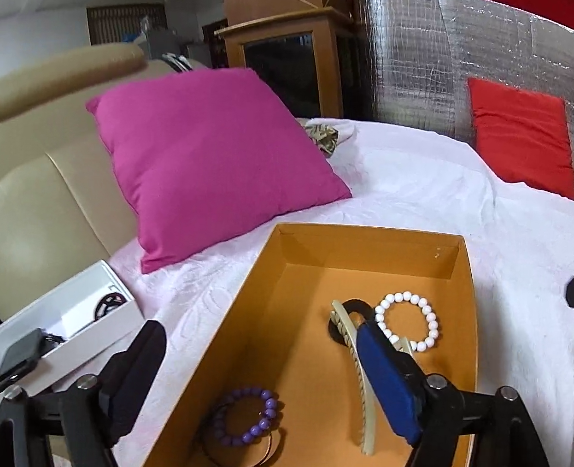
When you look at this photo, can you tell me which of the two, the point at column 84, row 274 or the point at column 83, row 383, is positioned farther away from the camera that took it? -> The point at column 84, row 274
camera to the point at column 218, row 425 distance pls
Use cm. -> 18.7 cm
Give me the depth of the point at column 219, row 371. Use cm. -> 20.9 cm
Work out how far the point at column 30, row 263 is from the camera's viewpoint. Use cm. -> 30.0 cm
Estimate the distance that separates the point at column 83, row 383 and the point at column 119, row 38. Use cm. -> 478.6 cm
